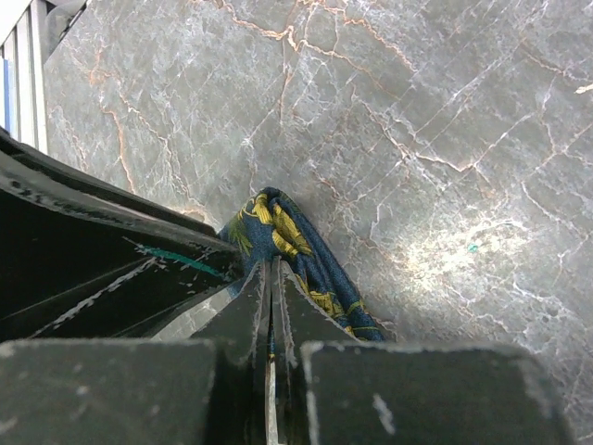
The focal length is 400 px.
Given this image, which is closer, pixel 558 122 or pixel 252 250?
pixel 558 122

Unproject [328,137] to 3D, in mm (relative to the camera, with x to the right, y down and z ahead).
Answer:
(13, -34, 163)

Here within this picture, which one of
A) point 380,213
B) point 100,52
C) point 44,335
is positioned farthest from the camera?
point 100,52

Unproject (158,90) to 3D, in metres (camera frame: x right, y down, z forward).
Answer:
(-0.082, -0.079, 0.235)

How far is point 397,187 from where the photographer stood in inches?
5.67

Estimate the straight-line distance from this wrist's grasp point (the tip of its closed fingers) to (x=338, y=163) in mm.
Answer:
49

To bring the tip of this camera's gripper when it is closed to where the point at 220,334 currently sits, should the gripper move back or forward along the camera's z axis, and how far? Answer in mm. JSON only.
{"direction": "back", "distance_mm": 67}

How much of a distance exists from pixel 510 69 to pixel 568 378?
9.2cm

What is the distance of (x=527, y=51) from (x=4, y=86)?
44.6 cm

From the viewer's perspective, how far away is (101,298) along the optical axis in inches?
4.48

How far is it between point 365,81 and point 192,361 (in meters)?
0.146

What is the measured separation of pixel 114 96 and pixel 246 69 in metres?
0.120

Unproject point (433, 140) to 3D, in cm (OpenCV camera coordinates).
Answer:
(4.7, -2.8, 14.0)

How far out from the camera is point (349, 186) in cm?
15.5

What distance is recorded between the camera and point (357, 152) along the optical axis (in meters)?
0.155

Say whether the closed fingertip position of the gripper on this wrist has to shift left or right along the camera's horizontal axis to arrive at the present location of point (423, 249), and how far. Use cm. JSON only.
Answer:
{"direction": "right", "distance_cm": 5.1}

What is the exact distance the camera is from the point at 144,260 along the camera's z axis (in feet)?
0.391

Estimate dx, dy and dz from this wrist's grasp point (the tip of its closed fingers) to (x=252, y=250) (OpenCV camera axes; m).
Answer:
(-0.008, -0.006, 0.005)

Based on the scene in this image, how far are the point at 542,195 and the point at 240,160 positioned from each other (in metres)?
0.122

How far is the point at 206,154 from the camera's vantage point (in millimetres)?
203

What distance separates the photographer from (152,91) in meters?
0.239

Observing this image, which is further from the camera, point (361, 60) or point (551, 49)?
point (361, 60)

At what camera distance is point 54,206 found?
94 mm

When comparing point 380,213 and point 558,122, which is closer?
point 558,122

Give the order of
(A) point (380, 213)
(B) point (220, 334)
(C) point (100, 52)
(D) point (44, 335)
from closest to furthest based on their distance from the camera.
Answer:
(B) point (220, 334) → (D) point (44, 335) → (A) point (380, 213) → (C) point (100, 52)

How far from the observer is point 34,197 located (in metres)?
0.090

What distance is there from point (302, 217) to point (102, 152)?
0.172m
